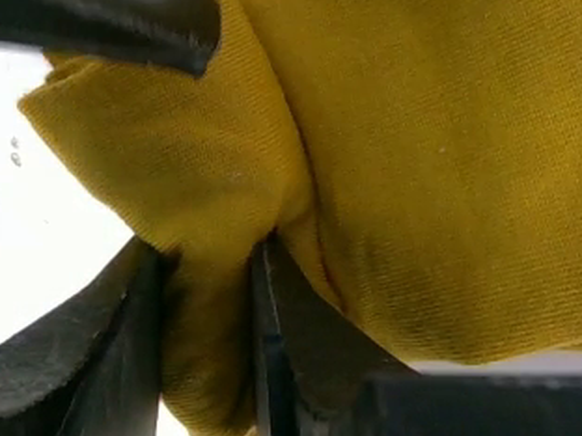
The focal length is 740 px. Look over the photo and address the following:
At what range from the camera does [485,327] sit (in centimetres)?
12.4

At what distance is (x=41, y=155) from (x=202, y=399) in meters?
0.092

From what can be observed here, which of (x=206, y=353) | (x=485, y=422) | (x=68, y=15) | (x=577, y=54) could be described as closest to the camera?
(x=485, y=422)

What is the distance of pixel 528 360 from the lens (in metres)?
0.136

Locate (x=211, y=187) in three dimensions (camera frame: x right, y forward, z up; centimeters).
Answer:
(-1.3, 12.1, 0.5)

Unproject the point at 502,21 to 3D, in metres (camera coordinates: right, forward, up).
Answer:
(0.031, 0.109, 0.029)

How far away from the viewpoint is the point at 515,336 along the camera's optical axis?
0.400 feet

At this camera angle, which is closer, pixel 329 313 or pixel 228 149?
pixel 329 313

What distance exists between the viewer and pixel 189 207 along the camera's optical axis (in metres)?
0.122

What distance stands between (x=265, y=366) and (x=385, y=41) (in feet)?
0.197

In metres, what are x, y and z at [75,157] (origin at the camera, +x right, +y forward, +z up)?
(-0.037, 0.123, 0.010)

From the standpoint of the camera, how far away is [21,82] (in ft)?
0.621

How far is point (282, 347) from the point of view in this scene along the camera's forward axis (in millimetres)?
86

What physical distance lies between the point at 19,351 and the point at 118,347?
1.2 centimetres

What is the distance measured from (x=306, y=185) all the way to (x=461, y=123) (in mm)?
30

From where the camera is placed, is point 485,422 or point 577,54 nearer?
point 485,422

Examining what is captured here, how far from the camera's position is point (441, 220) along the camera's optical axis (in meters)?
0.124

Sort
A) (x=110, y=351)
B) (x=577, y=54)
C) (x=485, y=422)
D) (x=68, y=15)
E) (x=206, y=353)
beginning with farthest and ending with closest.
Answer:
(x=206, y=353) > (x=577, y=54) > (x=110, y=351) > (x=68, y=15) > (x=485, y=422)

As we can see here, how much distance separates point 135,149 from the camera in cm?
11.9

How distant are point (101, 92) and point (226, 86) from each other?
0.020 metres

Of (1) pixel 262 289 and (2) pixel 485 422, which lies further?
(1) pixel 262 289

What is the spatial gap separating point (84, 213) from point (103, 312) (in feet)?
0.333

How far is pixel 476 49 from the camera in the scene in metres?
0.113
